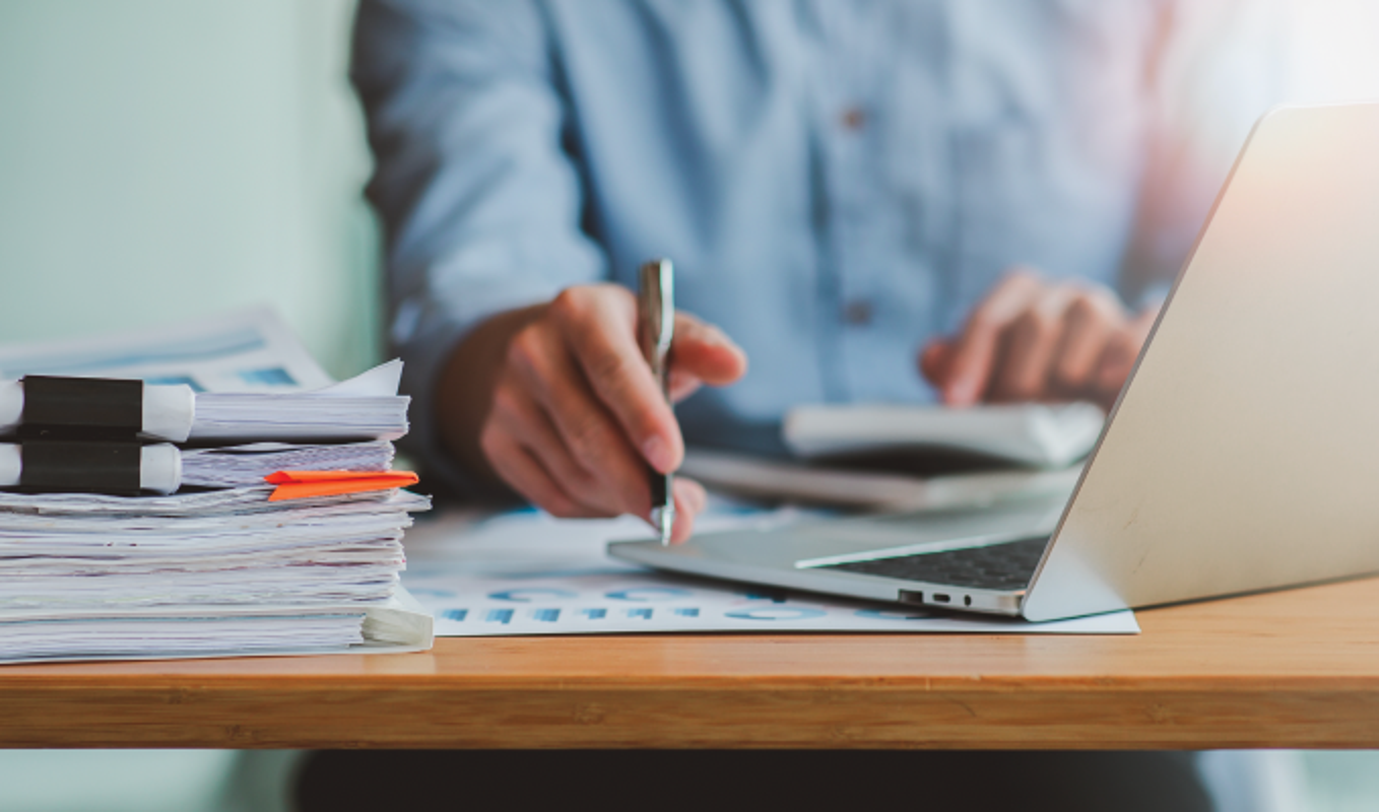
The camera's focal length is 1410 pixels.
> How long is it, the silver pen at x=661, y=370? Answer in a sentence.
End to end, the silver pen at x=661, y=370 spans about 0.127 metres.
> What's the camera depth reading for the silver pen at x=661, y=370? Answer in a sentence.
The image puts the silver pen at x=661, y=370 at a depth of 0.656 metres.
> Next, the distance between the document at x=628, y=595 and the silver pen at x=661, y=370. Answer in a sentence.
Between the document at x=628, y=595 and the silver pen at x=661, y=370, the distance is 0.115 metres.
